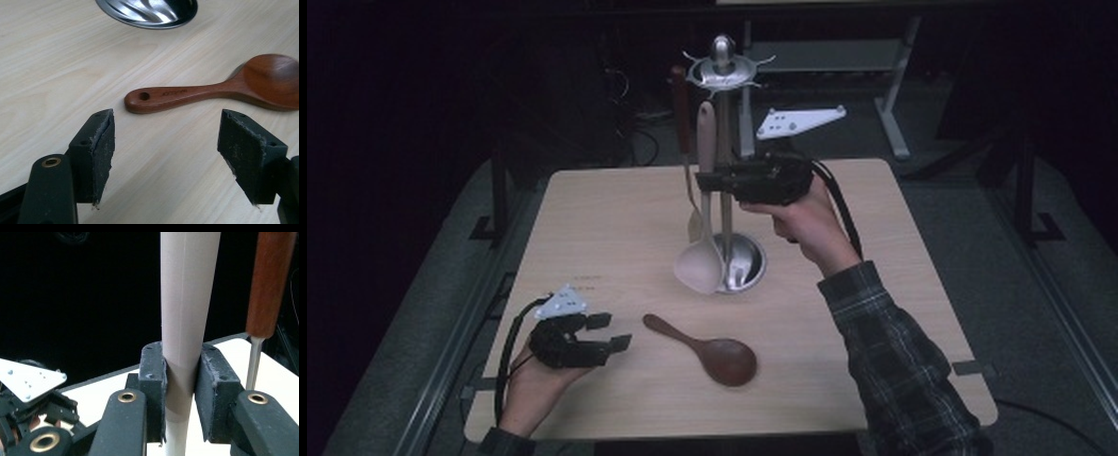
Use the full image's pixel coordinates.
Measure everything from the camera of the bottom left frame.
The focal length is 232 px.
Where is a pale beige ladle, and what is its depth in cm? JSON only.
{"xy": [188, 296], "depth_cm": 7.1}
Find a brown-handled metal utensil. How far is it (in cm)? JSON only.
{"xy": [271, 274], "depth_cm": 12.6}
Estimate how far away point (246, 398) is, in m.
0.07
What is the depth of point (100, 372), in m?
1.21
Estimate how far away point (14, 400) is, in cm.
28.3
